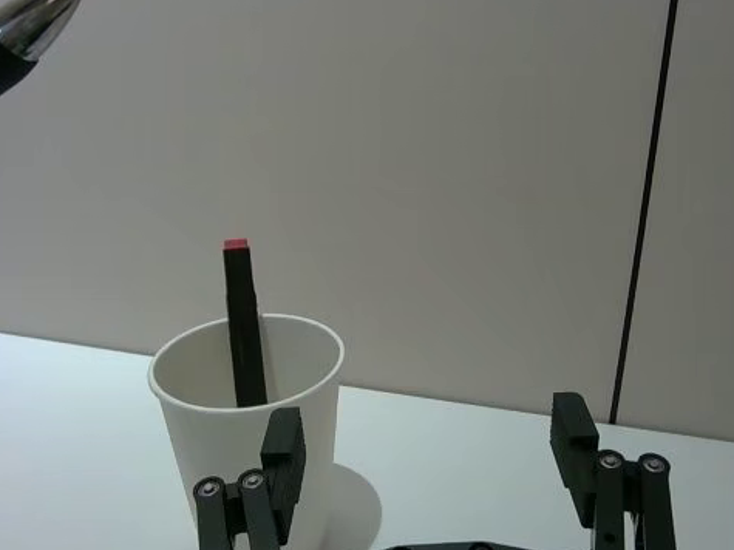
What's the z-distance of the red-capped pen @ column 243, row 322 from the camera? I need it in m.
approximately 0.319m
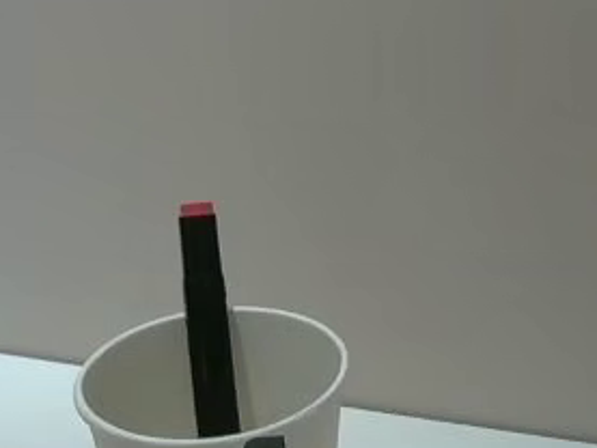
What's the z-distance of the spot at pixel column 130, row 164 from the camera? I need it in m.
approximately 0.472m
